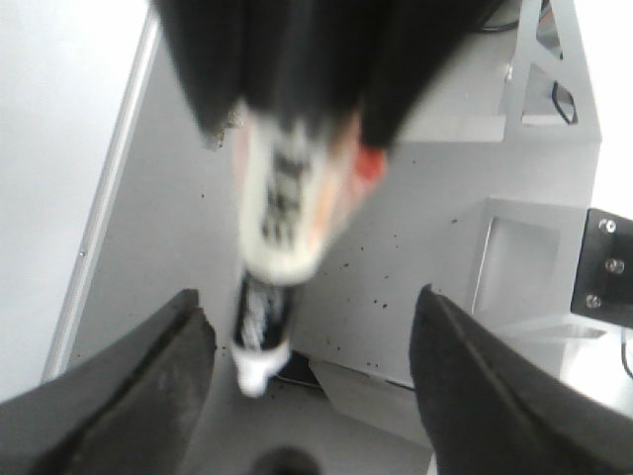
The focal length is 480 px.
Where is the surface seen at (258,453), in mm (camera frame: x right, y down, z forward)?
(-122, 495, 1015)

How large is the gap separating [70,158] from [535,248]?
41.1cm

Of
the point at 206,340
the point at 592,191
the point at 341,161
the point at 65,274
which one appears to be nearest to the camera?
the point at 341,161

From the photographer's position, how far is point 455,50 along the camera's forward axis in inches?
2.08

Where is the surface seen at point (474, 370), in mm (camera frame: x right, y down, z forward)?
(28, 27, 86)

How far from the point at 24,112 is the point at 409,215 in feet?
1.646

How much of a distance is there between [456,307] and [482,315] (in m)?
0.438

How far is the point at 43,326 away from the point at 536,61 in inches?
18.06

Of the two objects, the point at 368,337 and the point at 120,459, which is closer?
the point at 120,459

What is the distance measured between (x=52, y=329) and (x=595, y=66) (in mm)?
459

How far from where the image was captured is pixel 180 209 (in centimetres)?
101.0

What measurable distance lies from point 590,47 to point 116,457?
1.493 ft

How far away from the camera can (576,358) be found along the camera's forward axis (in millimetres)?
442

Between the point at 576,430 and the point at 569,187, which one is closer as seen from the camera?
the point at 576,430

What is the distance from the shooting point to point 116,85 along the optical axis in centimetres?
31.2

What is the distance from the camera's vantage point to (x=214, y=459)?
99.1 centimetres

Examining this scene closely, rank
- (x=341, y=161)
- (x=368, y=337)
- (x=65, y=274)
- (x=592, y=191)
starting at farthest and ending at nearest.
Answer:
(x=368, y=337), (x=592, y=191), (x=65, y=274), (x=341, y=161)

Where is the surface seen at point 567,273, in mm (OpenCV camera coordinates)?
(175, 41, 343)

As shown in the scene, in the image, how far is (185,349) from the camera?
0.097 m

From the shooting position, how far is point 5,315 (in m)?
0.274

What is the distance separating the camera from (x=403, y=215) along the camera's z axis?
2.231ft

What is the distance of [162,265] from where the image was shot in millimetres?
991

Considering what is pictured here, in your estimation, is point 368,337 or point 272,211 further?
point 368,337
